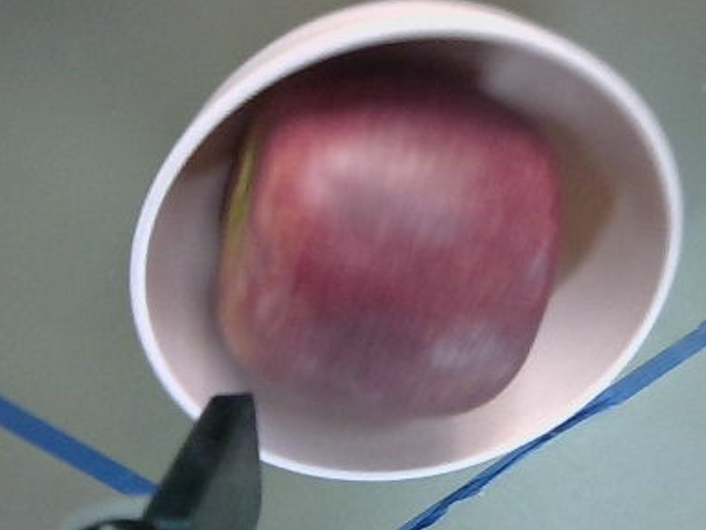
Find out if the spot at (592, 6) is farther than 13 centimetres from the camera Yes.
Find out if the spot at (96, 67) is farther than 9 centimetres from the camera Yes.
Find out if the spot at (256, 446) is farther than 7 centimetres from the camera Yes.
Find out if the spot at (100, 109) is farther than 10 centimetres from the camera Yes.
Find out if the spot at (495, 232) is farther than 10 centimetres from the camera Yes.
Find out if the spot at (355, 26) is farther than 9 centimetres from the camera Yes.
